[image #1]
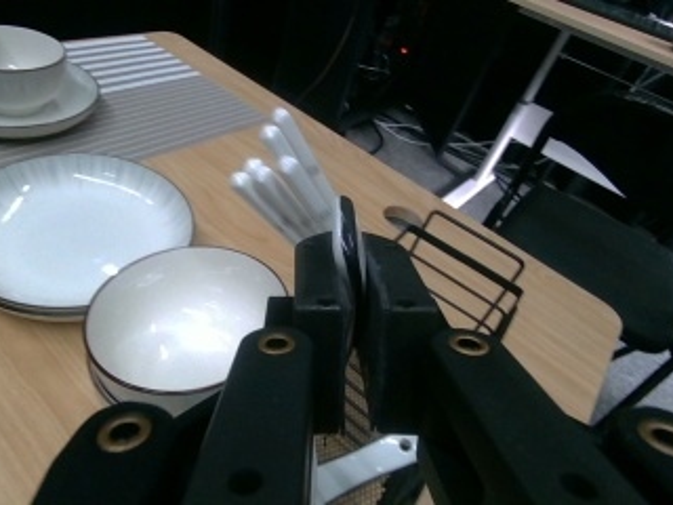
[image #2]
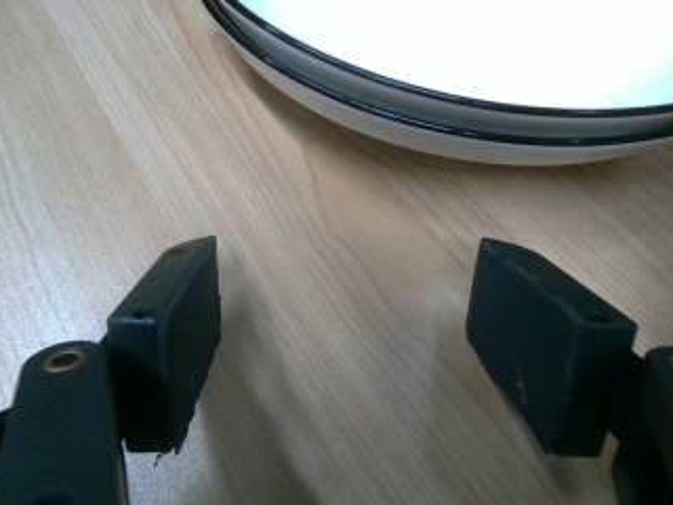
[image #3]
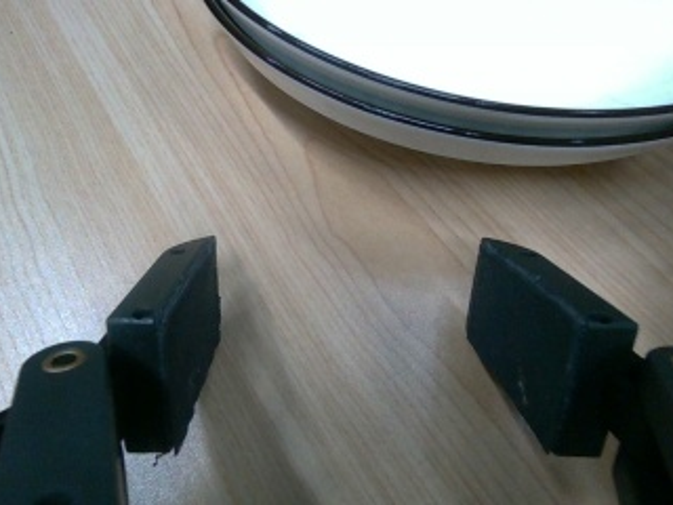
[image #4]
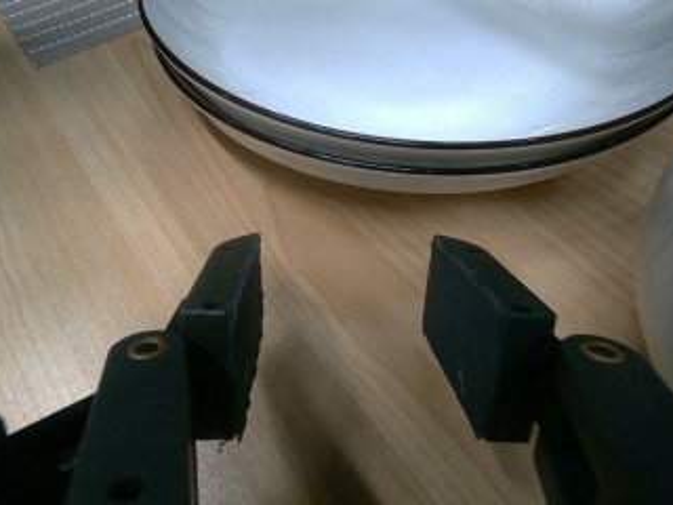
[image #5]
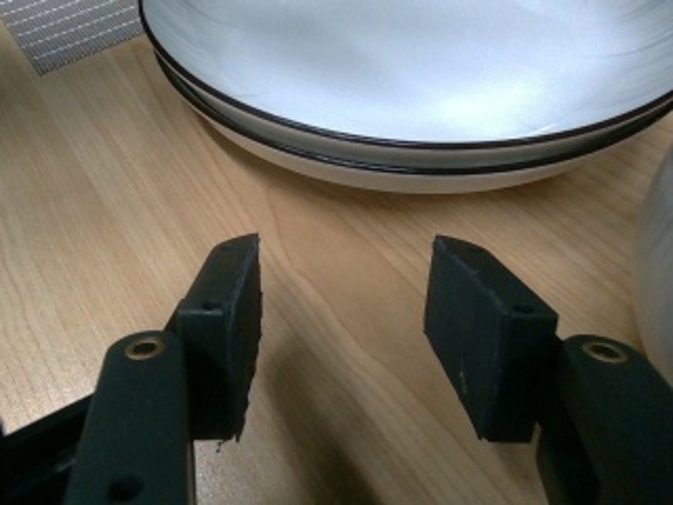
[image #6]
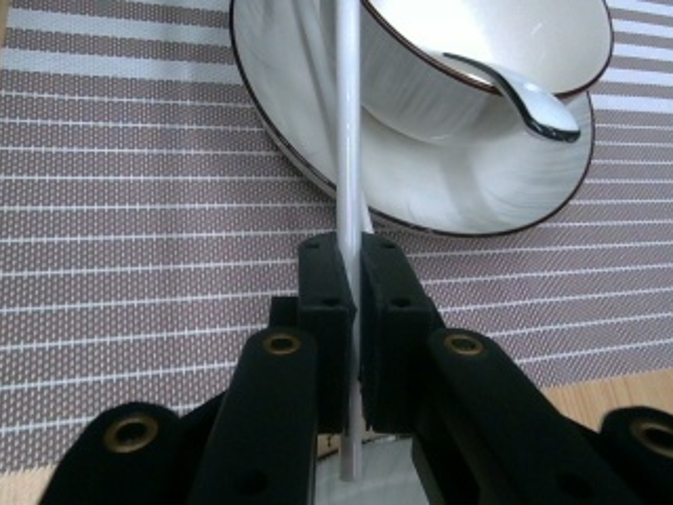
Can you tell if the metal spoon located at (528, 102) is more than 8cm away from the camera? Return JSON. {"estimate": true}
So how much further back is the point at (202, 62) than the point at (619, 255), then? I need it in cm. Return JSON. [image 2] {"estimate_cm": 2.8}
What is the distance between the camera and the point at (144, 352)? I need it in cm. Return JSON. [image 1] {"estimate_cm": 27.1}
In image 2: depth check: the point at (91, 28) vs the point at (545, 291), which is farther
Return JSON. {"estimate": "point at (91, 28)"}
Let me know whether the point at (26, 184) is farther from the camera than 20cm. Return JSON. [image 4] {"estimate": false}
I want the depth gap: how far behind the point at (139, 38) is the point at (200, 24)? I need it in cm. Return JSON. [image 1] {"estimate_cm": 86.4}
